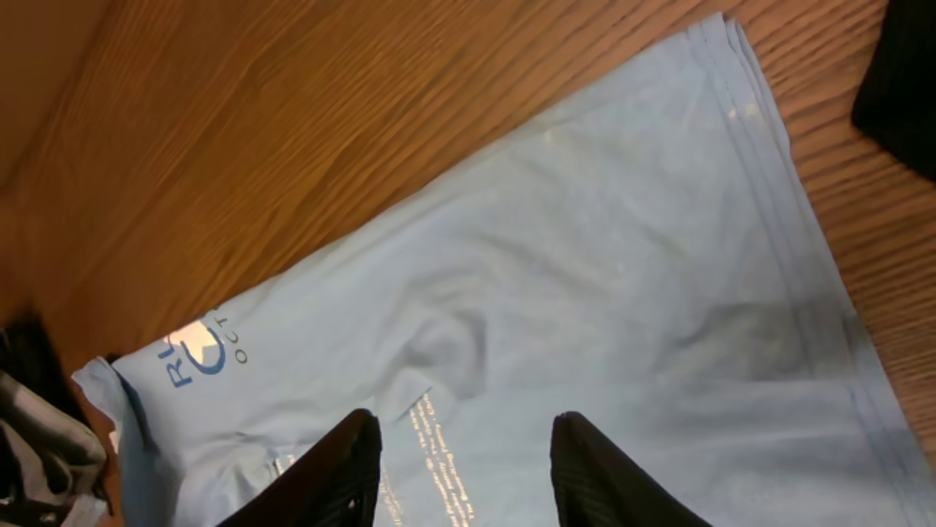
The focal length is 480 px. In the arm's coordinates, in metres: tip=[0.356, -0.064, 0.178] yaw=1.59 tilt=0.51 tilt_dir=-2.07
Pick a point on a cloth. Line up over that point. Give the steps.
Cloth: at (600, 278)
Where the gripper would land: (615, 269)
Error right in the image ~ -0.007 m
Error up in the image ~ -0.006 m
Image right, in the arm's axes = (cos(yaw), sin(yaw)) = (cos(1.59), sin(1.59)) = (-0.019, 1.000)
Image up, in the arm's axes = (-sin(yaw), cos(yaw)) = (-1.000, -0.019)
Move = error right * image right + error up * image up = -0.007 * (-0.019, 1.000) + (-0.006) * (-1.000, -0.019) = (0.006, -0.007) m
New position = tip + move = (0.356, -0.064) + (0.006, -0.007) = (0.362, -0.071) m
Distance to move = sqrt(0.006**2 + (-0.007)**2) = 0.009 m
Lined up before moving (within 0.02 m)? 0.009 < 0.02, so yes
